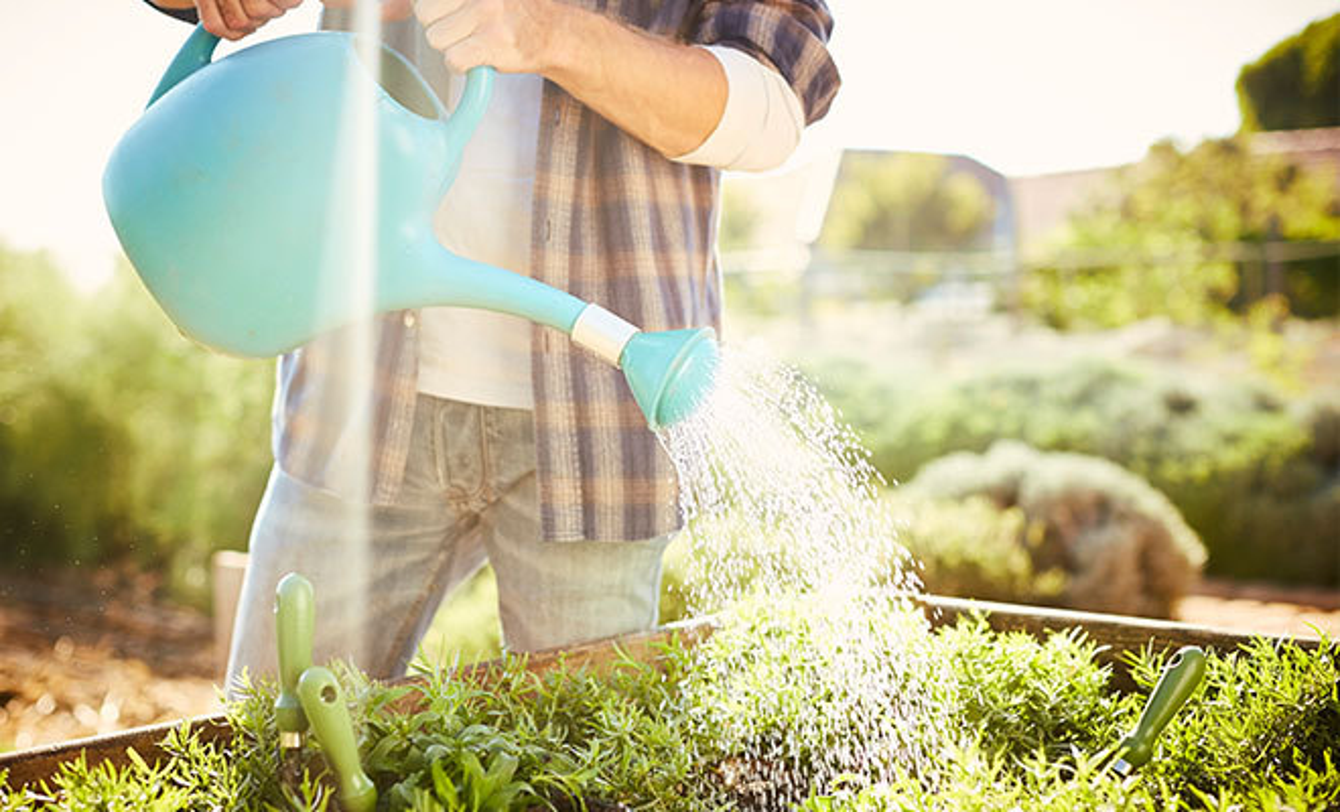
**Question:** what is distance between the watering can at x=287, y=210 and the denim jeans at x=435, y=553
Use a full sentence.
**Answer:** The direct distance between the watering can at x=287, y=210 and the denim jeans at x=435, y=553 works out to 0.59m.

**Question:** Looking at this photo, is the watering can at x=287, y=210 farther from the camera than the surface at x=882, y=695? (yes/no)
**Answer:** No

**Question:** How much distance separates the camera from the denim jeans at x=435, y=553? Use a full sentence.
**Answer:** The estimated depth of the denim jeans at x=435, y=553 from the camera is 1.80m.

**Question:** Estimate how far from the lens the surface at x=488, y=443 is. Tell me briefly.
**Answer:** Measured from the camera, the surface at x=488, y=443 is 1.75m away.

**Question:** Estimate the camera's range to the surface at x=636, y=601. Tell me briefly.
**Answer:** The depth of the surface at x=636, y=601 is 1.78m.

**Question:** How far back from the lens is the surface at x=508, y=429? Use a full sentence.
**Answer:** The estimated depth of the surface at x=508, y=429 from the camera is 1.75m.

